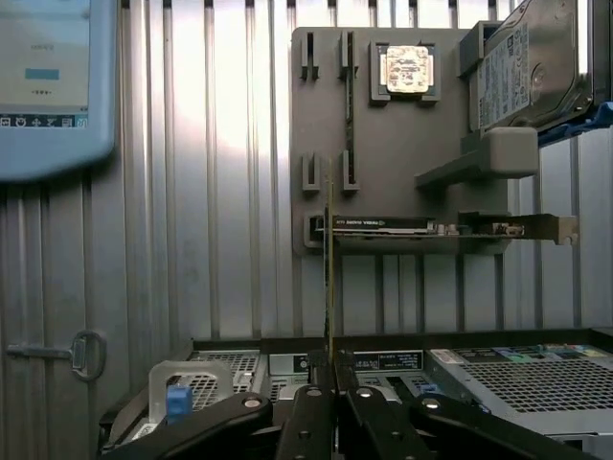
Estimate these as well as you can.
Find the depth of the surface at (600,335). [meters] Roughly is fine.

0.34 meters.

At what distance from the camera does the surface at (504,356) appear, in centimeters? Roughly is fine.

32 centimeters.

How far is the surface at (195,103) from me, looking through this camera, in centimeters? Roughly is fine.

36 centimeters.

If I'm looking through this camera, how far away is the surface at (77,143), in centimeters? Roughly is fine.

32 centimeters.

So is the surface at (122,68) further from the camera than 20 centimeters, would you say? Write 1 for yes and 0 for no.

1

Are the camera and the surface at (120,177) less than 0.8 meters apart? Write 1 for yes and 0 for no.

1

